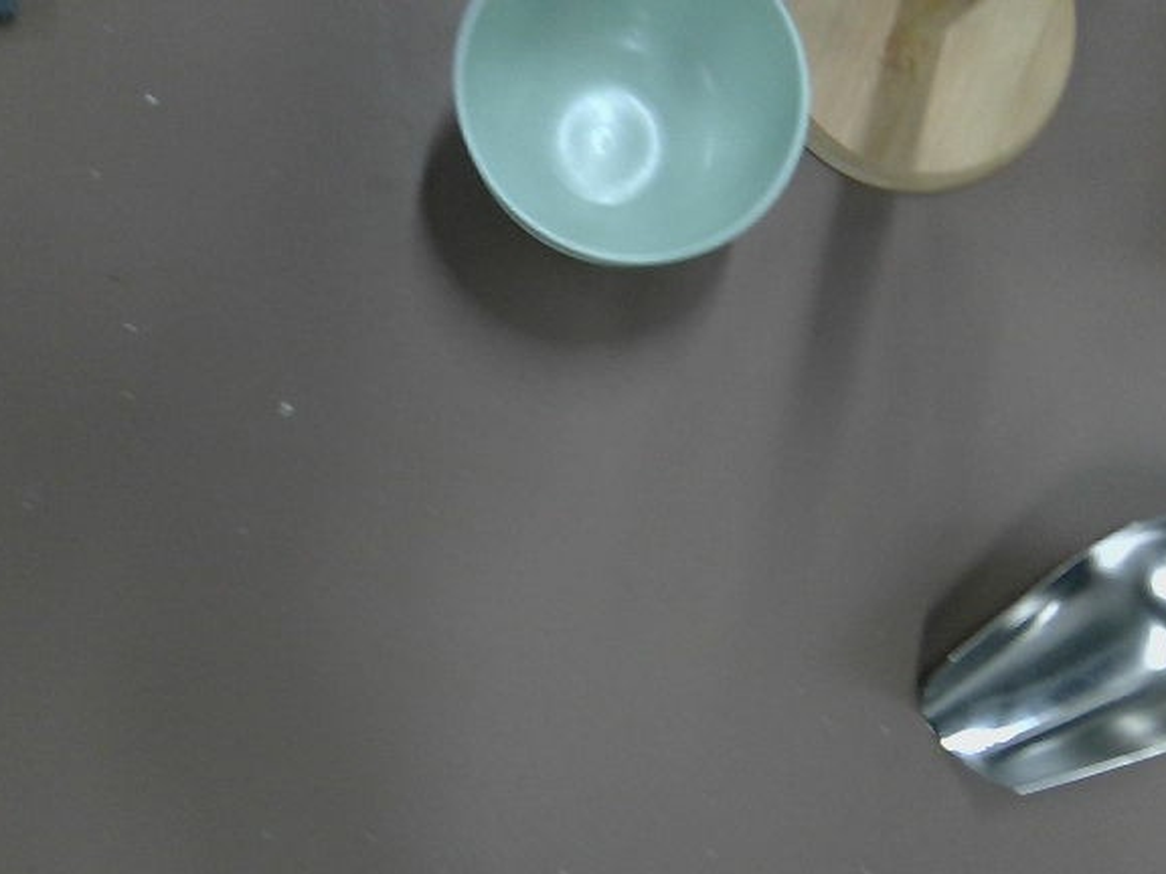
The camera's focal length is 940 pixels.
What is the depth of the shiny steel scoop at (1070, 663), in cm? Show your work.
True size ≈ 8.8 cm
Endpoints: (1044, 581), (1104, 770)
Size in the image = √((1104 - 1044)² + (770 - 581)²) = 198 px
Depth = focal length · true size / size in the image = 940 · 8.8 / 198 = 41.8 cm
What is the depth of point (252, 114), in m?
0.381
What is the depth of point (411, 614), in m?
0.387
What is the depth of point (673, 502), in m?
0.401
